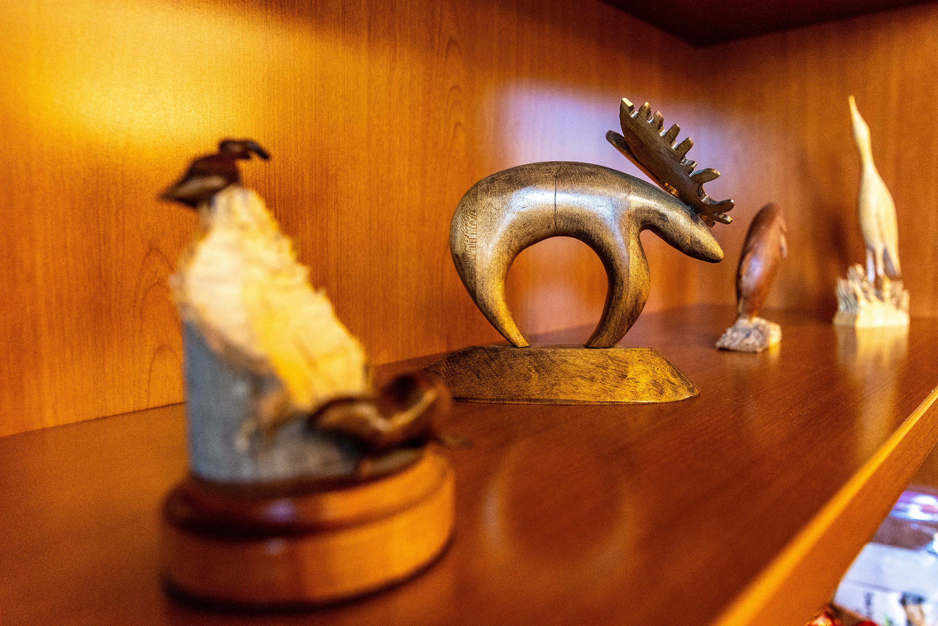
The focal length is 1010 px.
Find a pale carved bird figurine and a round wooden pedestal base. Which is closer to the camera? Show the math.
Pale carved bird figurine: at (874, 208), depth ≈ 91.4 cm
Round wooden pedestal base: at (307, 539), depth ≈ 29.4 cm
Depths: 29.4 < 91.4
Closer: round wooden pedestal base
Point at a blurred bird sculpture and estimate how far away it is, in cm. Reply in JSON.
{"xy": [287, 425], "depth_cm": 30.0}
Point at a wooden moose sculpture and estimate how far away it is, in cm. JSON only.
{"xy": [615, 245], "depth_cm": 54.3}
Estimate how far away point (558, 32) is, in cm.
83.0
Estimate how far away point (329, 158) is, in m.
0.610
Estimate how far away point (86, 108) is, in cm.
48.2
